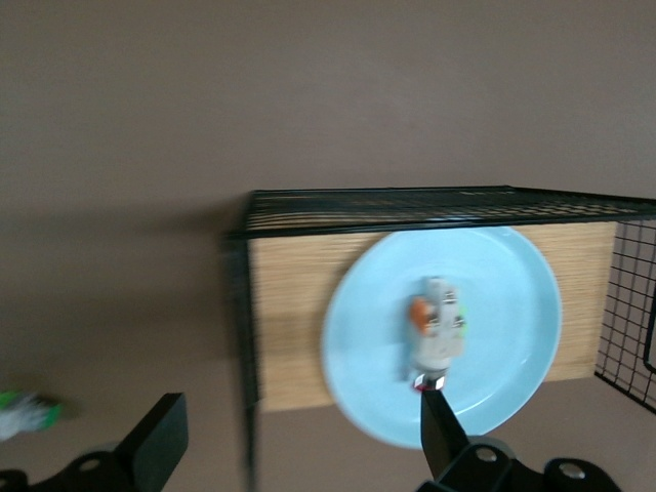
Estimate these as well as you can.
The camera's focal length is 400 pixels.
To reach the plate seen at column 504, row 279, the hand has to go right.
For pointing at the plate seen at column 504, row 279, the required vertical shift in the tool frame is up.
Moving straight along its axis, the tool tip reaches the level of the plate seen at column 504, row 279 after 145 millimetres.
